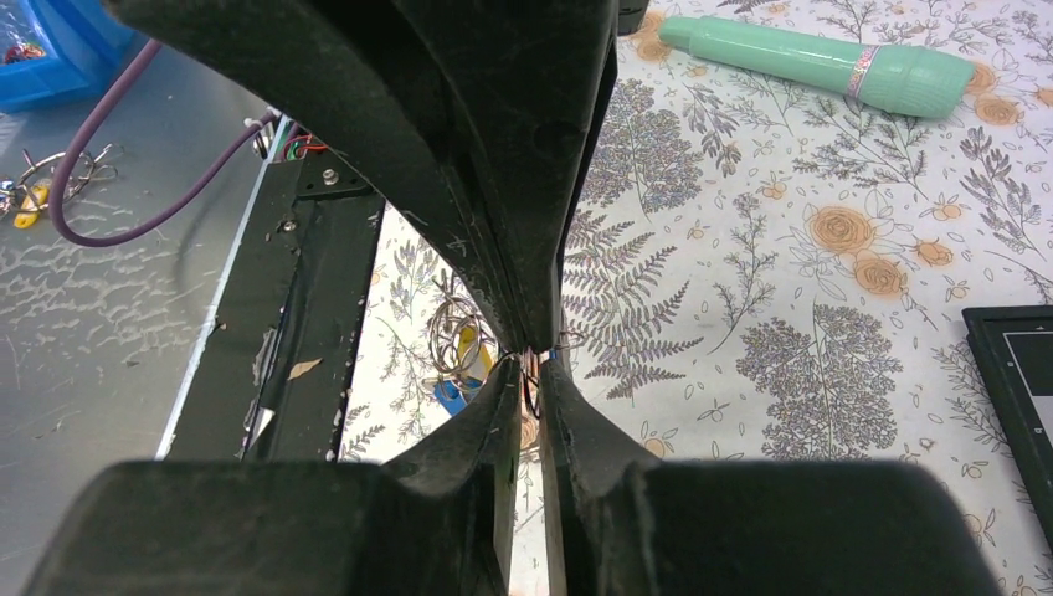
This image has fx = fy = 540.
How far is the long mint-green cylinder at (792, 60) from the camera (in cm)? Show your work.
Actual size: about 23.1 cm
Opposite edges: (661, 39), (964, 89)
Size in the image = sqrt((964 - 661)^2 + (89 - 39)^2) = 307 px
Distance from the camera = focal length * actual size / size in the image = 540 * 23.1 / 307 = 40.6 cm
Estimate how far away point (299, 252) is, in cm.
42.7
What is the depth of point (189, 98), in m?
0.571
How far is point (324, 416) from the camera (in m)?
0.355
